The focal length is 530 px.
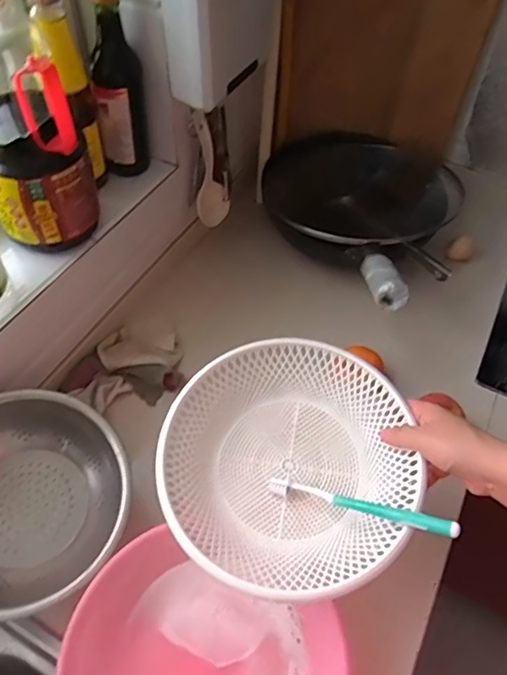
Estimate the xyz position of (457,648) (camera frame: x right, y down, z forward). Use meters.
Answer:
(0.420, 0.640, 1.089)

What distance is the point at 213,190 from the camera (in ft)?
2.877

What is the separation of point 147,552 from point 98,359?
305 mm

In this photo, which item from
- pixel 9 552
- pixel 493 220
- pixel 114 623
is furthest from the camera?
pixel 493 220

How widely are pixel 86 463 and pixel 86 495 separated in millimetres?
36

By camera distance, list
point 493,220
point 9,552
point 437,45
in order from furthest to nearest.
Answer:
point 493,220, point 437,45, point 9,552

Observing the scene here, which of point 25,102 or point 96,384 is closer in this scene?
point 25,102

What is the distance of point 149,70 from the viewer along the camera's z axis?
2.346 ft

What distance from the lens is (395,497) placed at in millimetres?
522

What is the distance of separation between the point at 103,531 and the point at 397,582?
34.3cm

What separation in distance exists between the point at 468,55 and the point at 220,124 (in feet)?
1.727

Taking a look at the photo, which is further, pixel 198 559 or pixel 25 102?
pixel 25 102

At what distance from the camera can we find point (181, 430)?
1.864 feet

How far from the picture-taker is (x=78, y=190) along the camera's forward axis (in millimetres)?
627

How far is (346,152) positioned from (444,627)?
39.25 inches

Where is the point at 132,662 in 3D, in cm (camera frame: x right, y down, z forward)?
(-11.7, 31.6, 51.9)

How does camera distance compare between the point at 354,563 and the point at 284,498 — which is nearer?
the point at 354,563

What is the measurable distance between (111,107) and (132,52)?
0.075 metres

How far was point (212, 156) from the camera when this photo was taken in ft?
2.726

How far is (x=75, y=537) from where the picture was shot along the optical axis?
1.987 ft

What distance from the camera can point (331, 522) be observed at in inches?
21.09

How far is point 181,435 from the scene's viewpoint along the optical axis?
566mm

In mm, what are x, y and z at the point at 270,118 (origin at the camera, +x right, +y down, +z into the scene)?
(31, -389, 925)
